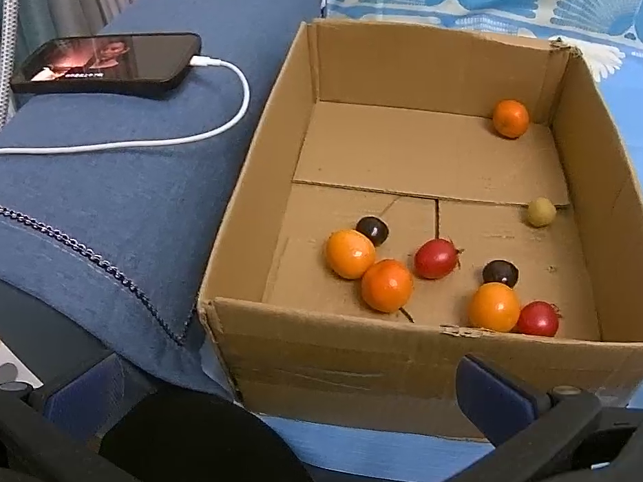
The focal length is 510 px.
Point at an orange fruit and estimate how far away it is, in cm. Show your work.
Position in the image: (389, 284)
Edge pixels: (368, 305), (405, 268)
Size in the image = sqrt((405 - 368)^2 + (305 - 268)^2) = 52 px
Actual size: about 3.8 cm
Depth = focal length * actual size / size in the image = 510 * 3.8 / 52 = 37.3 cm
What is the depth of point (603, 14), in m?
0.624
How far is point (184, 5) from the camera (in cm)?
47.9
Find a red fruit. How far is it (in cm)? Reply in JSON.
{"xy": [538, 318], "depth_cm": 32.9}
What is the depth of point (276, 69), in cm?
47.7
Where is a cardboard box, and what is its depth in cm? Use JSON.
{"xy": [374, 122], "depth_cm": 52.6}
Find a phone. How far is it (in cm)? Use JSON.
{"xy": [109, 63], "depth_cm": 37.8}
